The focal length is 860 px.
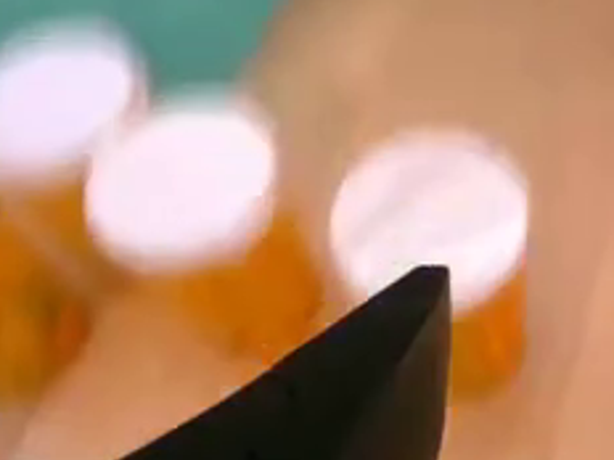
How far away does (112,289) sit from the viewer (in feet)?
0.915

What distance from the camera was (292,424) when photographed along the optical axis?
0.233 ft

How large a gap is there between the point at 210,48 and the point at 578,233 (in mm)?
149

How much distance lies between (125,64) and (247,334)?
0.079m

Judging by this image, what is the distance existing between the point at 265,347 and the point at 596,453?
0.098m

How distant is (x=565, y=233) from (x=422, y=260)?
0.089 meters

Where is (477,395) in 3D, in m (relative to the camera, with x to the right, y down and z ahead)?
(0.048, 0.047, 0.240)

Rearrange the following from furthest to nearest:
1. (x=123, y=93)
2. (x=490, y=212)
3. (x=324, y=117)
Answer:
(x=324, y=117)
(x=123, y=93)
(x=490, y=212)

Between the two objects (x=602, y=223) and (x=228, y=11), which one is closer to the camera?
(x=602, y=223)

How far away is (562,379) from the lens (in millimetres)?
239

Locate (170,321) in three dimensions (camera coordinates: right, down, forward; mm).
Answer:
(-38, 26, 272)

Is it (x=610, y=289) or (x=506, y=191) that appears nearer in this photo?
(x=506, y=191)

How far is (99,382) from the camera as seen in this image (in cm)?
26.7

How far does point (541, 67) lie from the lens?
0.976ft

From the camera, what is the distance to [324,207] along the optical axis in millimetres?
283

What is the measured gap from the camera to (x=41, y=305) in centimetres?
26.1

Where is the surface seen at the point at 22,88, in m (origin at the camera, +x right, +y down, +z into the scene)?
(-0.071, -0.037, 0.242)

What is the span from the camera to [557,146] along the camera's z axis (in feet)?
0.912

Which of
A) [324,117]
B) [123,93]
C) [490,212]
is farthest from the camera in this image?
[324,117]

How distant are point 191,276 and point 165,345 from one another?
0.204ft

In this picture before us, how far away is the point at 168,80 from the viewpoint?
312mm

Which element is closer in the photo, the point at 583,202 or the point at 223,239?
the point at 223,239

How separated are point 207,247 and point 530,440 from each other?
103 mm
